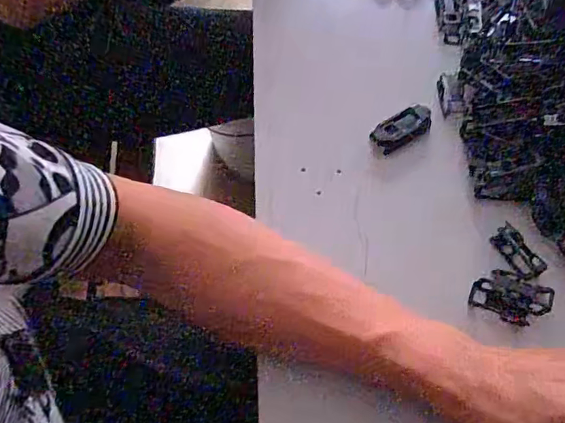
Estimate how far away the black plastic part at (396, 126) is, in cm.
37.3
